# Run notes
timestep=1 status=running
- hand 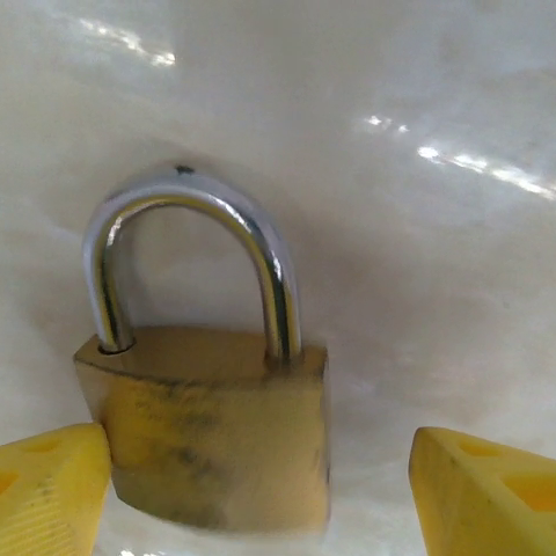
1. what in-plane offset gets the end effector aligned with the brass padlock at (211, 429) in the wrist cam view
left: 9 mm, then up: 12 mm
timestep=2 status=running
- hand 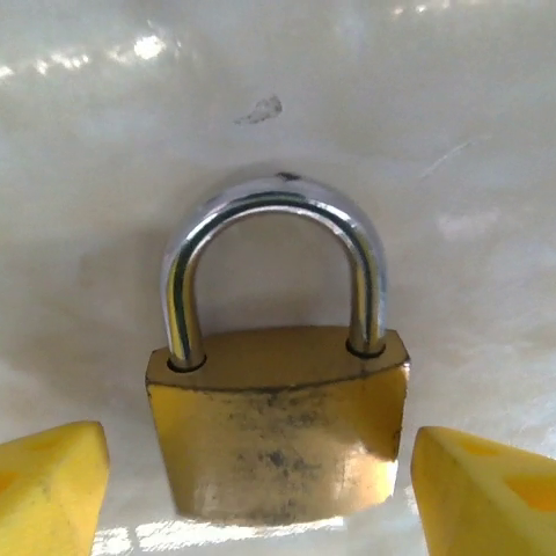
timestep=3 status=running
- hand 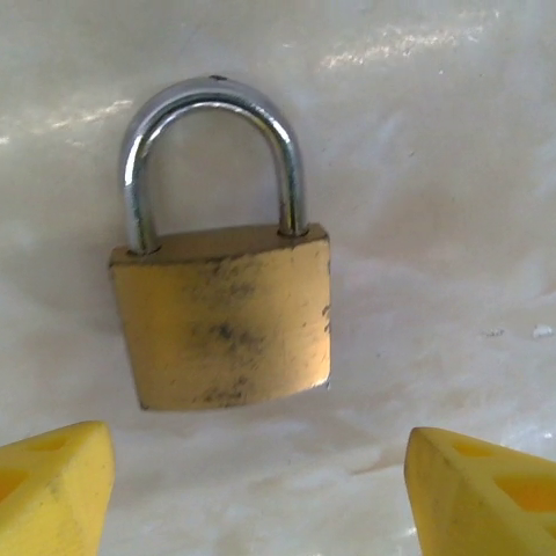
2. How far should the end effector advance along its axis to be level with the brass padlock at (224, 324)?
about 15 mm
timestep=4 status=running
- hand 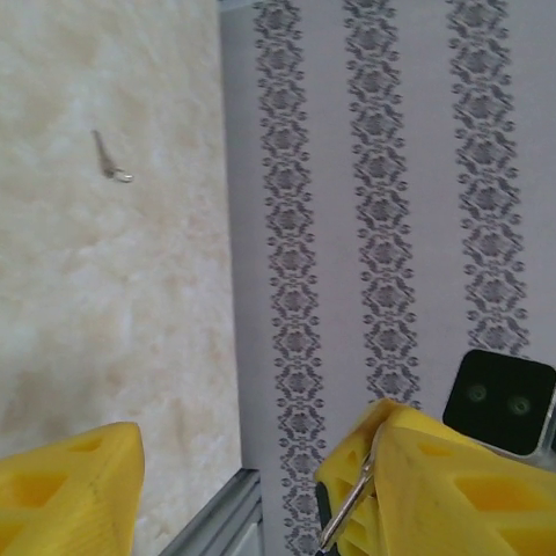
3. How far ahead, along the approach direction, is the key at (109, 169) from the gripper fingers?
about 318 mm
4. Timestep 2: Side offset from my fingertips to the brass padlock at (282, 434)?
right: 4 mm
